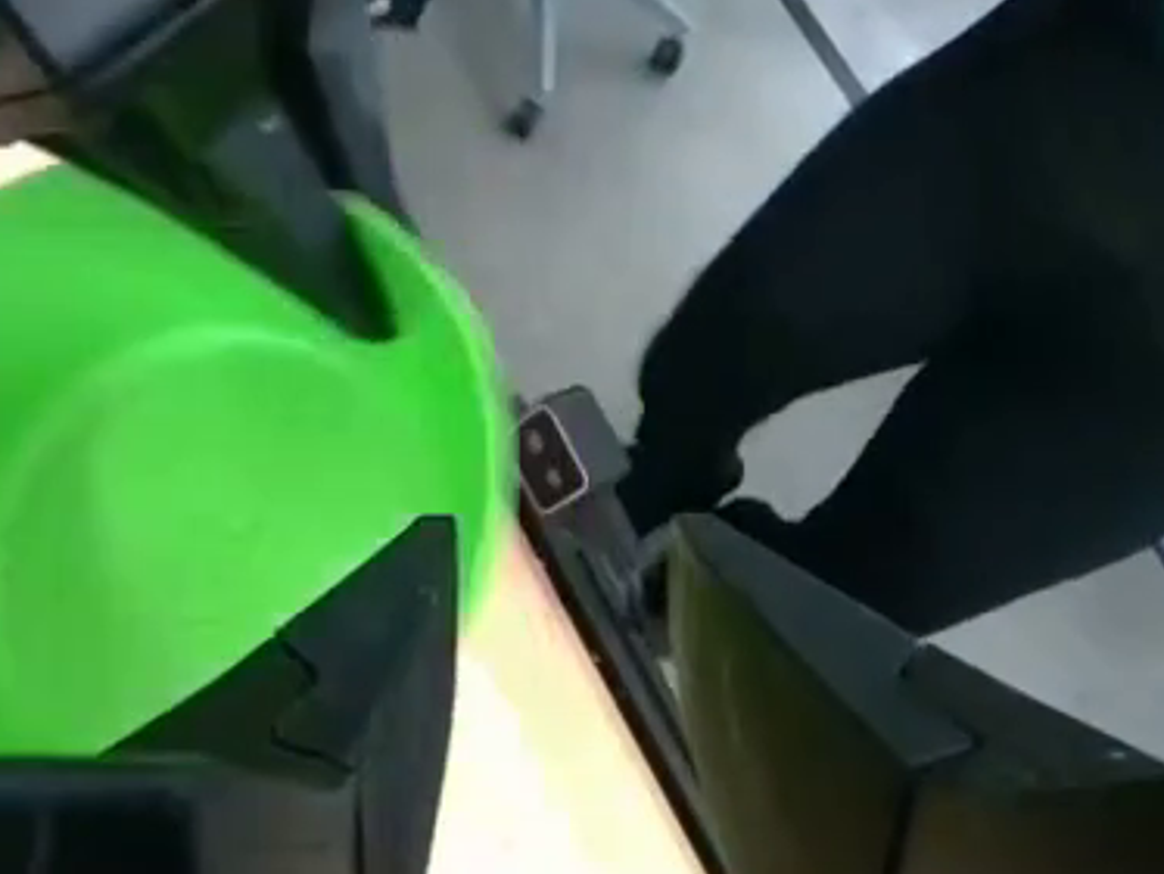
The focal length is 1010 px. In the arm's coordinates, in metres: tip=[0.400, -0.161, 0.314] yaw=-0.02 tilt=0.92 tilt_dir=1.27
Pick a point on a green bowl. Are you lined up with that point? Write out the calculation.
Green bowl: pixel (91, 455)
Where the gripper would land if lowered vertically: (207, 843)
Error right in the picture ≈ -0.056 m
Error up in the picture ≈ 0.052 m
Picture right, in the arm's axes = (cos(yaw), sin(yaw)) = (cos(-0.02), sin(-0.02)) = (1.000, -0.020)
Picture up, in the arm's axes = (-sin(yaw), cos(yaw)) = (0.020, 1.000)
Move = error right * picture right + error up * picture up = -0.056 * (1.000, -0.020) + 0.052 * (0.020, 1.000) = (-0.055, 0.053) m
Target = tip + move = (0.400, -0.161) + (-0.055, 0.053) = (0.345, -0.108) m
Length of the move = sqrt((-0.055)^2 + 0.053^2) = 0.076 m
Lined up (within 0.02 m)? 0.076 >= 0.02, so no
